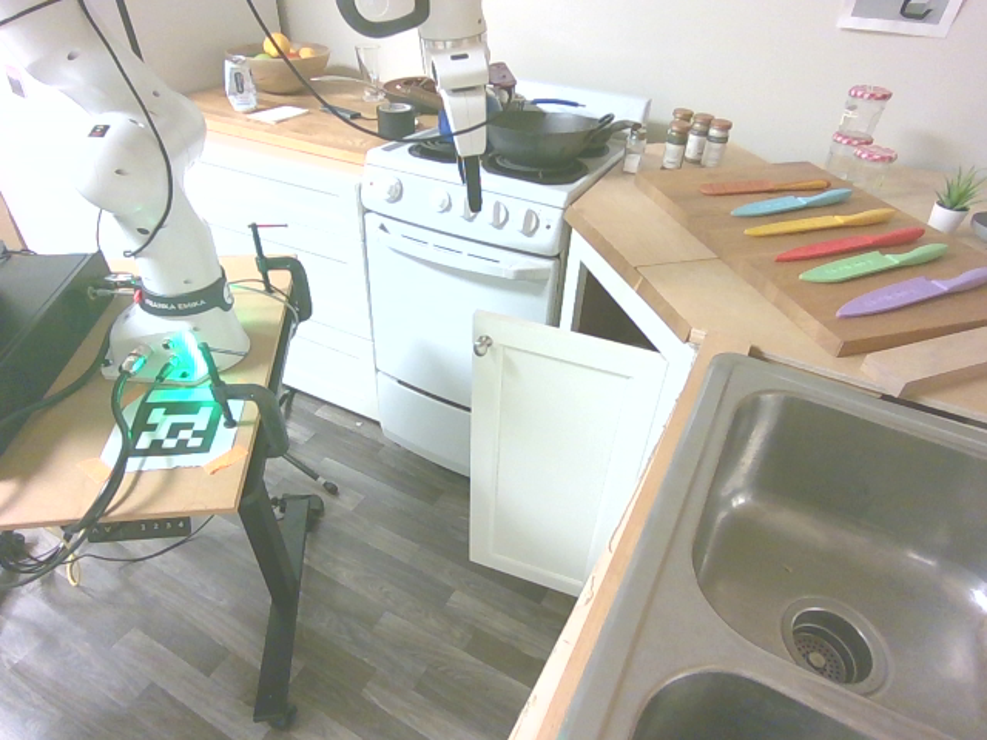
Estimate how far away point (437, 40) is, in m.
0.74
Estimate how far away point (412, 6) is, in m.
0.70
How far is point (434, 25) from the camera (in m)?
0.73
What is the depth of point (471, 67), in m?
0.73
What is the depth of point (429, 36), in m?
0.75
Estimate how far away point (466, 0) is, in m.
0.72
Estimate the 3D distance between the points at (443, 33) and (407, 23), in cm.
4.5
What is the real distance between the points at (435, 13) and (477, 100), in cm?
11.0
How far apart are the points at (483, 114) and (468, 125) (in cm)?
2.3
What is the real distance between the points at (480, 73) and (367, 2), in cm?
14.8
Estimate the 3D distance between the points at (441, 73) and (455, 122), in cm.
5.7
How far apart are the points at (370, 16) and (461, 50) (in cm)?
11.3
